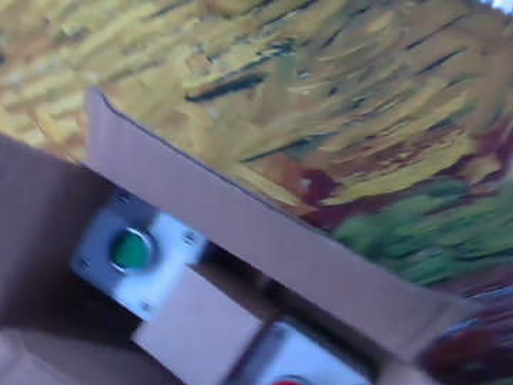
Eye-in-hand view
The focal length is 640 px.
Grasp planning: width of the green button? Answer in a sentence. A gripper closing on the green button needs an opening of about 2.7 cm.
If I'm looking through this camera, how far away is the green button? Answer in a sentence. The green button lies at roughly 40.1 cm from the camera.
